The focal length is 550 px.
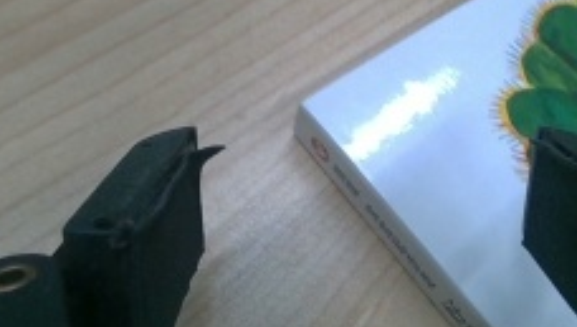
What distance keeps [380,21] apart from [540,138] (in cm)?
7.8

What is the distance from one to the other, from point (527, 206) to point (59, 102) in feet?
0.36

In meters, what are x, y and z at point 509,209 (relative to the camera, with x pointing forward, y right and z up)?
(0.121, 0.049, -0.010)

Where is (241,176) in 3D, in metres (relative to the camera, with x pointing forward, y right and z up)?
(0.135, -0.011, -0.003)

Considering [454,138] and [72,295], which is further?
[454,138]

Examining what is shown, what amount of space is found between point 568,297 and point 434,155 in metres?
0.05

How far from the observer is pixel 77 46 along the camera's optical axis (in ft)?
0.48

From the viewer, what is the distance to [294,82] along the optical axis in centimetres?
14.8

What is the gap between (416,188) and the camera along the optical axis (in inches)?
4.77

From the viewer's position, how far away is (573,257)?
0.274 ft

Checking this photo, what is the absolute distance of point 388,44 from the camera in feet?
0.51

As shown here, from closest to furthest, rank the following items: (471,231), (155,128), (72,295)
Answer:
(72,295) → (471,231) → (155,128)

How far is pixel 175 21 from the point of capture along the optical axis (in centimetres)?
15.2

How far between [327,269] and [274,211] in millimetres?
19

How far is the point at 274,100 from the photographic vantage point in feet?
0.47

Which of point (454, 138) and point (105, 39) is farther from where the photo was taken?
point (105, 39)

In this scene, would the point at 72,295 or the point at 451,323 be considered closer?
the point at 72,295

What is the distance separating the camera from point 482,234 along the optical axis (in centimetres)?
11.8

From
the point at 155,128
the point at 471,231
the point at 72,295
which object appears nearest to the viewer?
the point at 72,295

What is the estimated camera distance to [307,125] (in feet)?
0.43

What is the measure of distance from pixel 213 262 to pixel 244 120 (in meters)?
0.04

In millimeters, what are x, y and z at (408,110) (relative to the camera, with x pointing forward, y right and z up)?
(129, 29, 13)

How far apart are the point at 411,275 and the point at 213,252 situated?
1.81 inches
